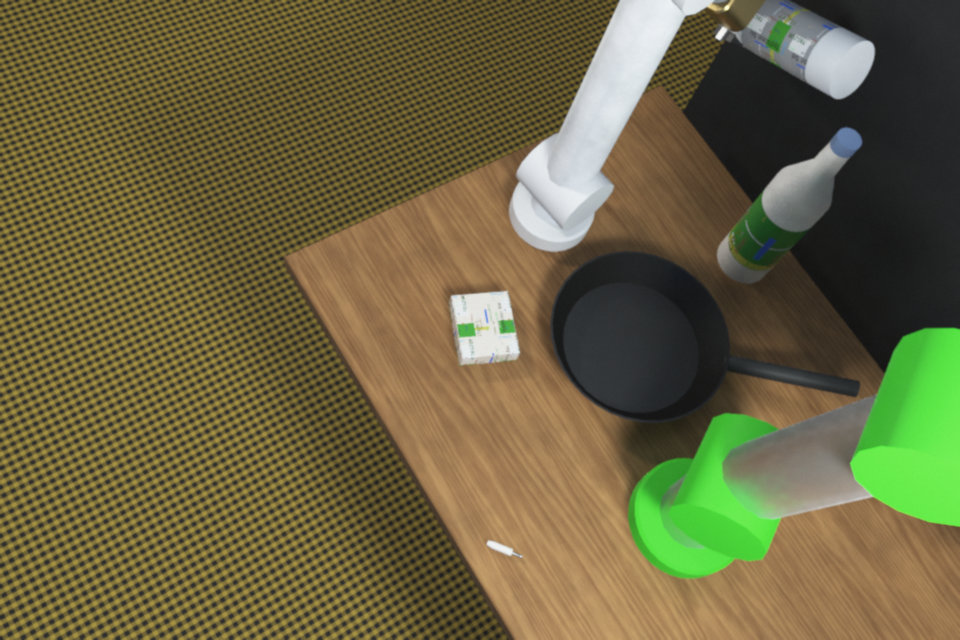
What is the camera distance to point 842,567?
4.062 feet

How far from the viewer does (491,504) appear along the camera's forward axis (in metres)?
1.20

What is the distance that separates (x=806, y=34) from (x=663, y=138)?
0.951ft

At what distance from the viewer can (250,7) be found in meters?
2.48

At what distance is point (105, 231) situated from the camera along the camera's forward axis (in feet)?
7.11

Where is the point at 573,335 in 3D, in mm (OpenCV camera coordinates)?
(123, 20, 1302)

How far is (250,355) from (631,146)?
3.363 ft

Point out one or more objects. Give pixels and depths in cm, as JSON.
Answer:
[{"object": "pan", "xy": [653, 340], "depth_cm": 131.9}]

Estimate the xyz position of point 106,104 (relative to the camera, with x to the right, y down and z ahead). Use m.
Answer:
(-0.867, -0.500, 2.295)

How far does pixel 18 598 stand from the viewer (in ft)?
6.04

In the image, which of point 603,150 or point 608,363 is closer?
point 603,150

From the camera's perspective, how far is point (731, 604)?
47.06 inches

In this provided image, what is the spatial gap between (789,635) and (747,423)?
31.3 cm

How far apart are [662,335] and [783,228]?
209mm

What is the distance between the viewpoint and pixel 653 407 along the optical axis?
1279 mm

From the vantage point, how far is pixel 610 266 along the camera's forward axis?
1.32 m

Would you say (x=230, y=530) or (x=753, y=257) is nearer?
(x=753, y=257)
